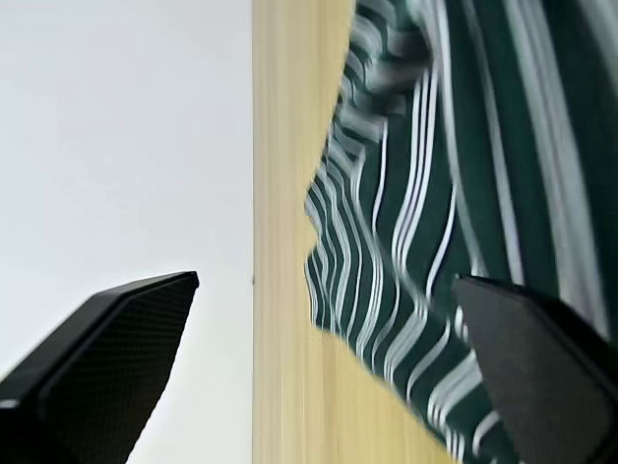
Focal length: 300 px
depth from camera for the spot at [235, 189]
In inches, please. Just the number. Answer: 27.5
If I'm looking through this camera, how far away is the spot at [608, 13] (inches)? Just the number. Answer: 3.6
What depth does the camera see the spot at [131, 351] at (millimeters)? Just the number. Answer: 65
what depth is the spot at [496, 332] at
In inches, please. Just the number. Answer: 2.8
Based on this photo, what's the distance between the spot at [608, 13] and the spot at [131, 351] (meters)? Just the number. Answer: 0.164
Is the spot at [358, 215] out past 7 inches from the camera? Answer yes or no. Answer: Yes
